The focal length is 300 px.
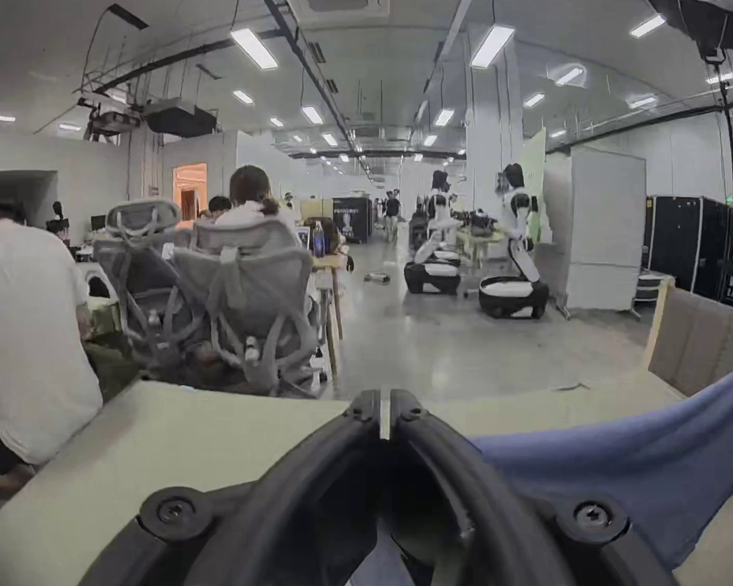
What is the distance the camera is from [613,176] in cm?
215.1

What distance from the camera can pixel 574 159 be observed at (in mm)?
2235

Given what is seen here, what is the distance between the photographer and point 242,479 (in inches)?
21.70

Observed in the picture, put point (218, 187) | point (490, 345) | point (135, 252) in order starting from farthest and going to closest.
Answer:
1. point (218, 187)
2. point (490, 345)
3. point (135, 252)

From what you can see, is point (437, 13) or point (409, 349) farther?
point (437, 13)

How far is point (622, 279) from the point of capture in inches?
94.76

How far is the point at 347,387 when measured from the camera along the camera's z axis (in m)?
1.818

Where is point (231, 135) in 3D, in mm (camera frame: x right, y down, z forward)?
(-3129, -3494, 5631)

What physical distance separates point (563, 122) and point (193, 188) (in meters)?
9.276

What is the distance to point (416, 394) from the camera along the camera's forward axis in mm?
1720

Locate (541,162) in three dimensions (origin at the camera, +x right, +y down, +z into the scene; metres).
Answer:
(2.073, -1.528, 2.869)

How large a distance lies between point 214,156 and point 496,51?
6.048 m

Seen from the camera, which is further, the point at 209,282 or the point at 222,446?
the point at 209,282

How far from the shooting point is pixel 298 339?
1236mm

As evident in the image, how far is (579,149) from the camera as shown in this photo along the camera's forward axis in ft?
7.174

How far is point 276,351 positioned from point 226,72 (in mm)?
7290

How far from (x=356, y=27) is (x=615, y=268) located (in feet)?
20.757

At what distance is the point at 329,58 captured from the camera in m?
5.445

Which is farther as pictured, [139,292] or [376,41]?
[376,41]

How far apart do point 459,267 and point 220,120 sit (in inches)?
256.25

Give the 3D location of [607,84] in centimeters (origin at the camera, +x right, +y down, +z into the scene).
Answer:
(591.4, -503.9, 432.0)

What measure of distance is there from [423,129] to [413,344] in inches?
255.81

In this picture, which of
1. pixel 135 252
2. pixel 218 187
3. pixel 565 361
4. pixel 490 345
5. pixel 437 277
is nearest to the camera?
pixel 135 252
